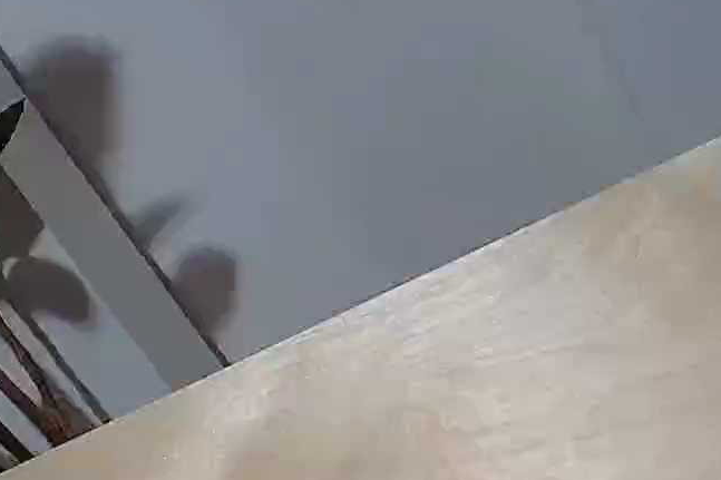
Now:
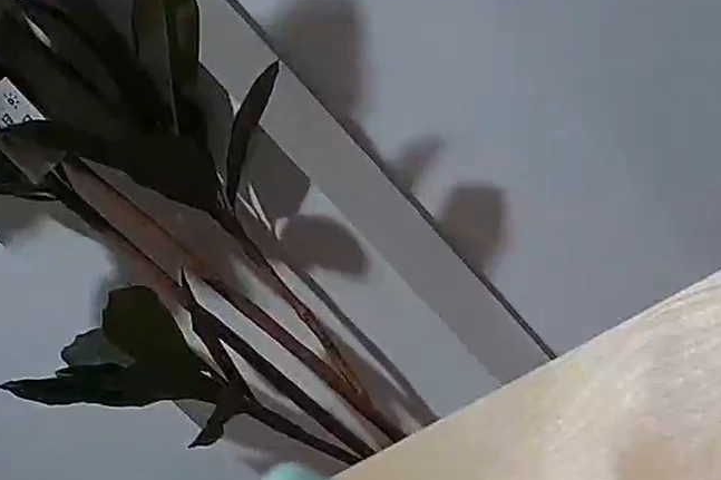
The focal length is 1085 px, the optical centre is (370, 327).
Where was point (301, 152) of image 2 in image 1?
[37, 193]
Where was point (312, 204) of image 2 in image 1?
[43, 247]
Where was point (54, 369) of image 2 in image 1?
out of view
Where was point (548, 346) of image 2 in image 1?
hidden
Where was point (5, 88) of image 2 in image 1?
out of view
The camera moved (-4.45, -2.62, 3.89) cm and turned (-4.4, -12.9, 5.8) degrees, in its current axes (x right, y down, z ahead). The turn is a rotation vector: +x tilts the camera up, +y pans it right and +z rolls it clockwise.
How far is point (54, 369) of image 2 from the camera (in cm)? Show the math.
Match in image 1: out of view, so can't triangulate
Depth by eye ≈ 207.6 cm
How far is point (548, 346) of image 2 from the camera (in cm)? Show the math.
Match in image 1: hidden, so can't triangulate
Depth by eye ≈ 187.1 cm
